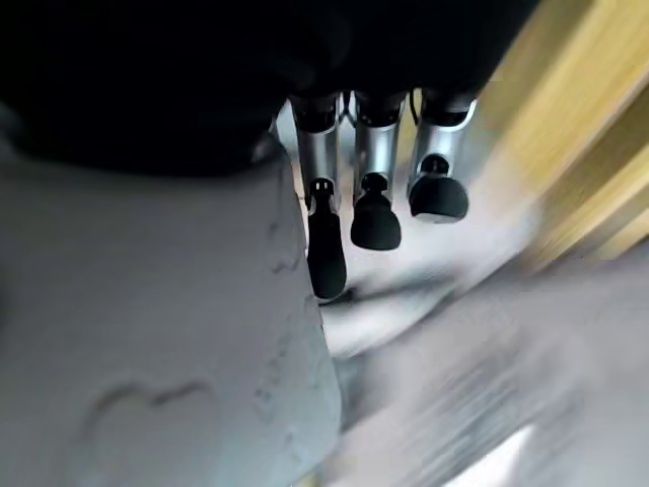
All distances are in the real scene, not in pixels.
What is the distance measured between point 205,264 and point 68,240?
46mm

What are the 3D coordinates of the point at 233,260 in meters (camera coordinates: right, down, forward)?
(-0.020, 0.000, 0.086)

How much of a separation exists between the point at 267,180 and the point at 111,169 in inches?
1.66

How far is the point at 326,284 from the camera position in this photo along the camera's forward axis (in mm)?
125

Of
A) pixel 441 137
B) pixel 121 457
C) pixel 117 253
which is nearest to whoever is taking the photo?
pixel 117 253

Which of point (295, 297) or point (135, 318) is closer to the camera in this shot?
point (135, 318)

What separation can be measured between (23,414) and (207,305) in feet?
0.197

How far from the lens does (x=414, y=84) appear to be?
7.8 cm

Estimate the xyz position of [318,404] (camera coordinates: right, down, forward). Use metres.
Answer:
(0.003, 0.050, 0.111)

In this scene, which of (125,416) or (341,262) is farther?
(341,262)

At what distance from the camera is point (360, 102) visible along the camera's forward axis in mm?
117

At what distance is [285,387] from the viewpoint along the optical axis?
95 millimetres

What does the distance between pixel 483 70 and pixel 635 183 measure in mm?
532

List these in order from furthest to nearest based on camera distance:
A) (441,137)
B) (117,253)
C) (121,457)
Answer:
(441,137) > (121,457) > (117,253)

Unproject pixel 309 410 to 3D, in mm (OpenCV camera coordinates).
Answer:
(0, 51, 109)

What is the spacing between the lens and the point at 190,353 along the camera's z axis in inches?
3.09

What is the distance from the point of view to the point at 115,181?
7.5 cm

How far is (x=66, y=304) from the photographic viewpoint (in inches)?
3.63

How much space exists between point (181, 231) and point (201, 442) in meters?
0.077

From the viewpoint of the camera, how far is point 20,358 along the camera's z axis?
8.6 cm

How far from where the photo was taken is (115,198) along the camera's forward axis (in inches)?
2.93

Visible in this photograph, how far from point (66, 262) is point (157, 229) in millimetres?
39

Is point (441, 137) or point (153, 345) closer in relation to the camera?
point (153, 345)
